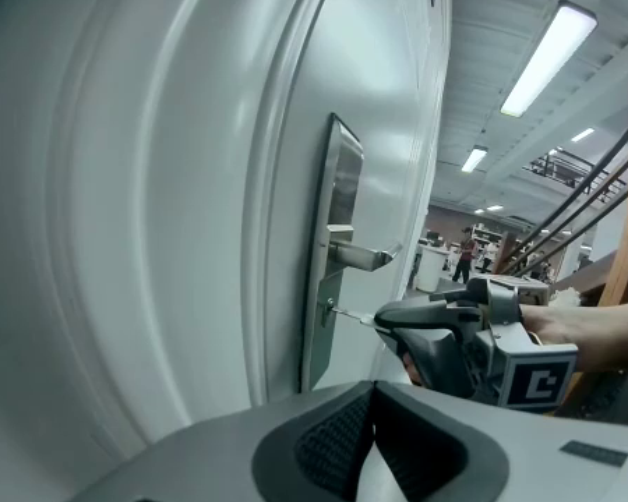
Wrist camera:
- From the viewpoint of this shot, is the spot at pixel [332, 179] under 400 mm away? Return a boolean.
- True
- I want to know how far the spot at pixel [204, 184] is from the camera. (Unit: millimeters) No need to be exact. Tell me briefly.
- 96 mm, roughly.
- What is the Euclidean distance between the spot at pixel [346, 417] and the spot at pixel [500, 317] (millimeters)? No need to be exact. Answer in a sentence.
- My estimate is 153 mm.
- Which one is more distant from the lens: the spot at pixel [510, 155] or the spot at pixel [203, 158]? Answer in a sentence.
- That would be the spot at pixel [510, 155].
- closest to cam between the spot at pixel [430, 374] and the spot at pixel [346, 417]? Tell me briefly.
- The spot at pixel [346, 417], I think.
